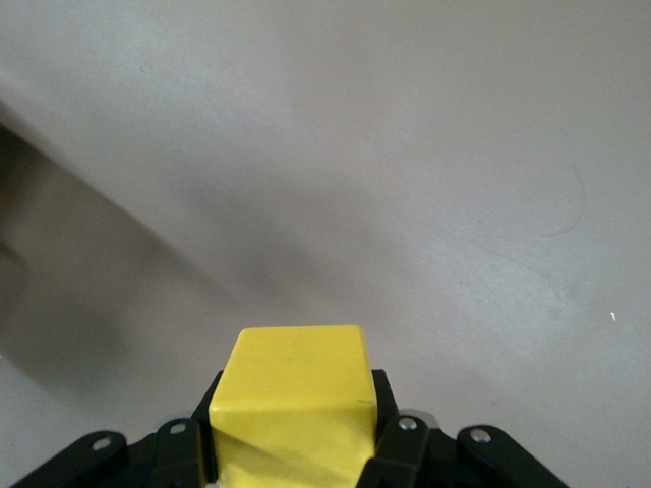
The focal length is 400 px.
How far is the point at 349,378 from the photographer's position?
0.407 feet

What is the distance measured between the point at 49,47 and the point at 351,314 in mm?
333

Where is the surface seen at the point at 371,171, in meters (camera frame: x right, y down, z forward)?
(0.033, -0.057, 0.301)

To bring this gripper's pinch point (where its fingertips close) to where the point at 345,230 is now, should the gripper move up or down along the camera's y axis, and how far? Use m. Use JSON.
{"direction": "up", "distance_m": 0.072}

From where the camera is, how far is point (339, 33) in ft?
0.981

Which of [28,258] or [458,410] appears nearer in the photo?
[458,410]

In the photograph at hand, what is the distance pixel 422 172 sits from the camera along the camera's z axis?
29.7 cm

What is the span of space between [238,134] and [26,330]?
254 mm

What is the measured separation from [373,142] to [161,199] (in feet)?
0.582

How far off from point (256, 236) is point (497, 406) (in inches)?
8.99

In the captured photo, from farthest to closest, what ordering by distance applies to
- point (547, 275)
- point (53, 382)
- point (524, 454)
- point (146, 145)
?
1. point (53, 382)
2. point (146, 145)
3. point (547, 275)
4. point (524, 454)

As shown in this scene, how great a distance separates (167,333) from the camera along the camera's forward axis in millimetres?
327

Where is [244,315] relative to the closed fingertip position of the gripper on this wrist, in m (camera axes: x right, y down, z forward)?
(-0.057, -0.003, 0.154)

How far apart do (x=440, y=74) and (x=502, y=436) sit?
261 mm

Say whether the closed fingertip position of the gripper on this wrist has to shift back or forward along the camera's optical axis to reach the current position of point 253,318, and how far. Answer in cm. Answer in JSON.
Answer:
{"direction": "forward", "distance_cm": 15.4}

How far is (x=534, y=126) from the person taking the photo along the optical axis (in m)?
0.287

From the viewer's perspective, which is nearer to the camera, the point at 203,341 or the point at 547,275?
the point at 547,275

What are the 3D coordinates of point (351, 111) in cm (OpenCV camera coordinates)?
(1.8, -10.3, 30.1)

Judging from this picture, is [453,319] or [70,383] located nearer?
[453,319]

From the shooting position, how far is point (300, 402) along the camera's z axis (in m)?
0.112

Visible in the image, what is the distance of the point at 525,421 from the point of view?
0.977 ft

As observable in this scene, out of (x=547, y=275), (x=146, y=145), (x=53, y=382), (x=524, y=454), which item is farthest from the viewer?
(x=53, y=382)

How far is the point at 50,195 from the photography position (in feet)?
1.091

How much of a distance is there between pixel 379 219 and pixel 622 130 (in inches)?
7.25

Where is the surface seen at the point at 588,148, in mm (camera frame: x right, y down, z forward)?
(189, -70, 284)

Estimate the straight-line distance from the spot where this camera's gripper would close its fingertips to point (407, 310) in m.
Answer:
0.157

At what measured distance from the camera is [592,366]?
29.0 cm
